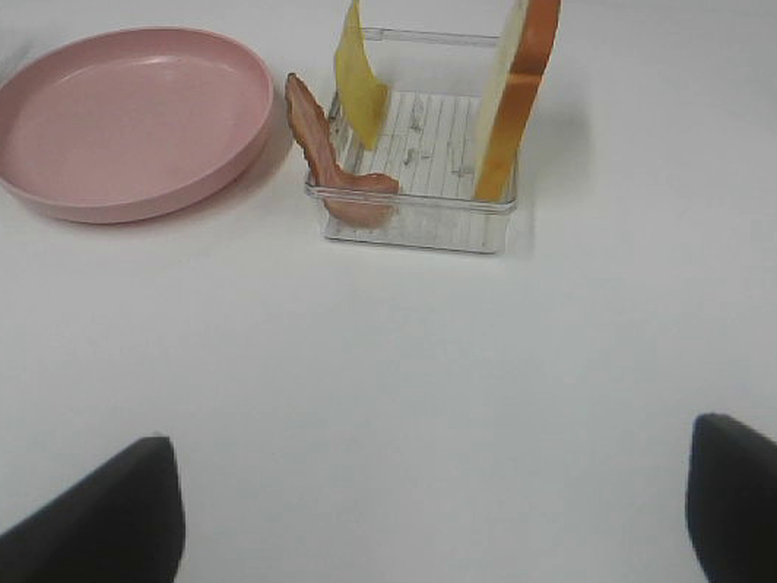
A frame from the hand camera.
Prompt: How far are the tips of the gripper jaws from the bacon seen at (x=314, y=139)?
Response: 36.3 cm

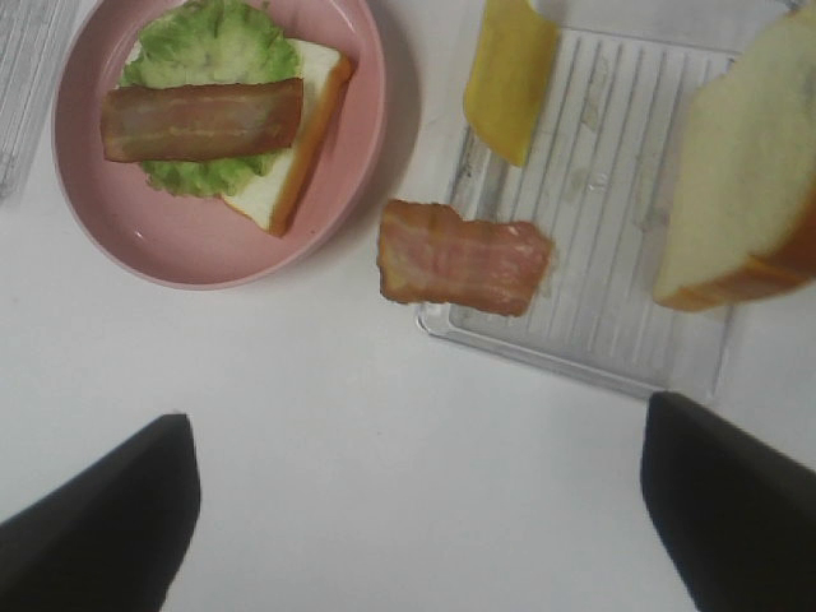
Prompt: How far are the tips of the gripper jaws from the spare bacon strip seen at (x=462, y=259)?
Response: 19.6 cm

